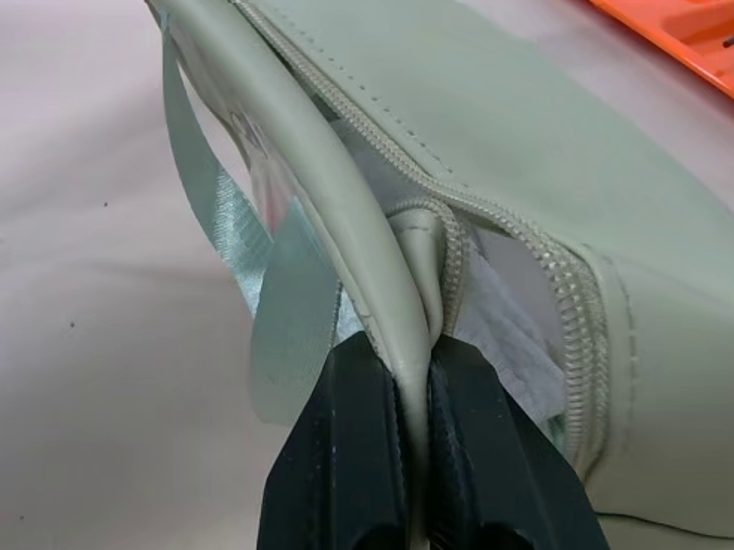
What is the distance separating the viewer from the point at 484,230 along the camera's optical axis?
9.2 cm

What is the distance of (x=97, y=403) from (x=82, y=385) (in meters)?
0.014

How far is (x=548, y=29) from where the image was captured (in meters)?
0.443

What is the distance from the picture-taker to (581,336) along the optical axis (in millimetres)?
82

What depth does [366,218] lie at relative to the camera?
0.280ft

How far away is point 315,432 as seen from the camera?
69 millimetres

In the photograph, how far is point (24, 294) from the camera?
29.4 centimetres

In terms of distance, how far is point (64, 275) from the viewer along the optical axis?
30.1cm

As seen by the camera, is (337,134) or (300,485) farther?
(337,134)

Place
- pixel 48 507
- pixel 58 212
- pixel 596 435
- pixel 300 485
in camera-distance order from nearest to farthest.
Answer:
1. pixel 300 485
2. pixel 596 435
3. pixel 48 507
4. pixel 58 212

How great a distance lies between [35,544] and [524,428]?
0.214m

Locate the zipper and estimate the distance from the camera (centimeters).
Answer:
(570, 304), 8.1 centimeters

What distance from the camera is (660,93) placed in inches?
14.73

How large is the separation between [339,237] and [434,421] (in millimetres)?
29

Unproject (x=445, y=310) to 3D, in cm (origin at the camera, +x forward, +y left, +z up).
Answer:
(8.8, -1.1, -0.5)

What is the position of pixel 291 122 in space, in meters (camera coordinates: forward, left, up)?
(0.098, 0.012, 0.025)

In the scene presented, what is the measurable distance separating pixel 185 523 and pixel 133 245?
0.529 feet

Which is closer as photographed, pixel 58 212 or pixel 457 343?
pixel 457 343
